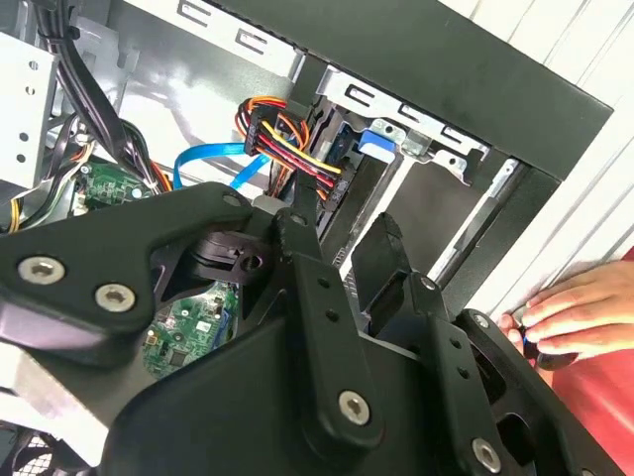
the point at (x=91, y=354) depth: 6.4 centimeters
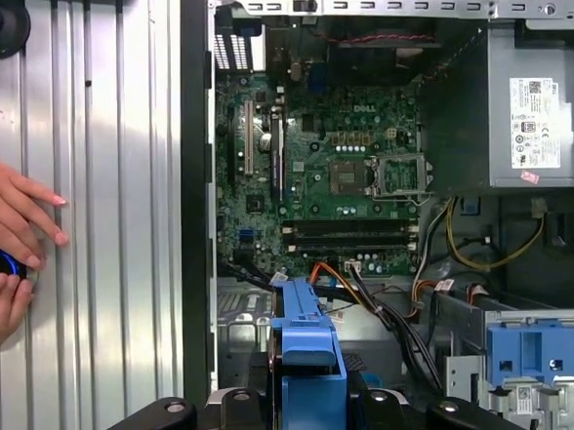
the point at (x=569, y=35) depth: 33.3 centimeters
